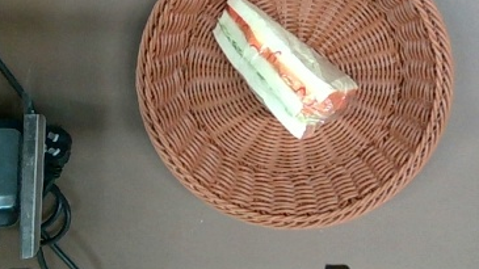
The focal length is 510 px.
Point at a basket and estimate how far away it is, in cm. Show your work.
Position in the image: (406, 142)
Opposite edges: (135, 76), (452, 76)
Span in pixels = 452 − 135 = 317 px
Actual span ≈ 29.1 cm
Depth = focal length × actual span / span in pixels = 510 × 29.1 / 317 = 46.8 cm
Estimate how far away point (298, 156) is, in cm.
53.3
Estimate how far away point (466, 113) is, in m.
0.525
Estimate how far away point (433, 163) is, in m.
0.540
